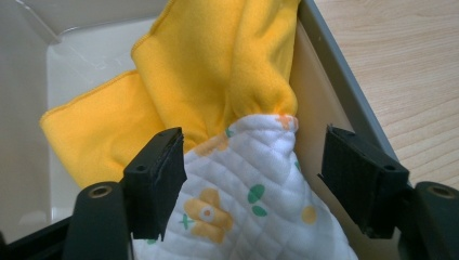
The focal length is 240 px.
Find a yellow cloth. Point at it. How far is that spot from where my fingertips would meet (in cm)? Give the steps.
Where the fingertips would meet: pixel (249, 145), depth ≈ 11.4 cm
Yellow cloth: pixel (212, 55), depth ≈ 10.6 cm
Ahead = object depth - fingertip depth = 10.6 - 11.4 = -0.8 cm
Right of the fingertips ≈ -1.7 cm
Down from the fingertips ≈ -4.1 cm
Distance = √(ahead² + right² + down²) = √((-0.8)² + (-1.7)² + (-4.1)²) = 4.5 cm
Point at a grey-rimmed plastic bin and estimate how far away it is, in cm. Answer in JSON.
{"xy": [42, 24], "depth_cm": 18.8}
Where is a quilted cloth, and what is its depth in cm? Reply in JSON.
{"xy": [250, 213], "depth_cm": 10.4}
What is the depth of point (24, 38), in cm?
17.9
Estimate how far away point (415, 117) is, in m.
0.204
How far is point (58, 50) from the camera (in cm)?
20.2
